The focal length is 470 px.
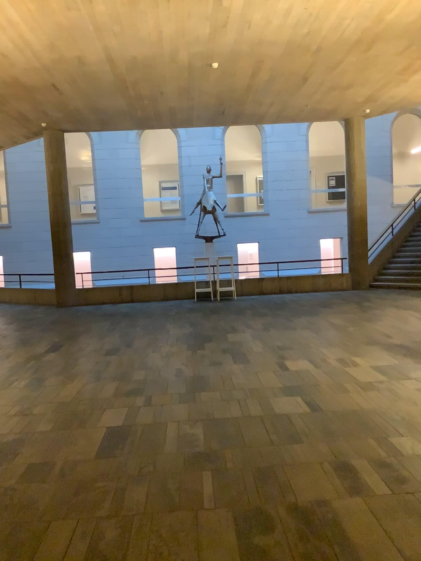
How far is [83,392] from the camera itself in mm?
4879

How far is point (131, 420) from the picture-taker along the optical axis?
4051 millimetres

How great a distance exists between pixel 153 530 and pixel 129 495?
396 millimetres

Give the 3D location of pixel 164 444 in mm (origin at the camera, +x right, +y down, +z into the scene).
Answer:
(-344, 1299, 3547)

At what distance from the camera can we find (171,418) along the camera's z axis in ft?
13.4

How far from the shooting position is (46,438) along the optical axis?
377cm

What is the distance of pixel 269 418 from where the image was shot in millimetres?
3971

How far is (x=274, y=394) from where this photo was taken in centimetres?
457

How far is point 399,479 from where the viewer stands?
9.55 ft

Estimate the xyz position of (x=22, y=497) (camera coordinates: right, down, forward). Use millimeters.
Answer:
(-1160, 1380, 2881)

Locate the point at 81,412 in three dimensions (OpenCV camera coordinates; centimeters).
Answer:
(-119, 127, 431)

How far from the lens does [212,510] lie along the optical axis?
2.67 metres

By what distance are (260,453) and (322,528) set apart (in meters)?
0.90

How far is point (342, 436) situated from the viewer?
3.57m
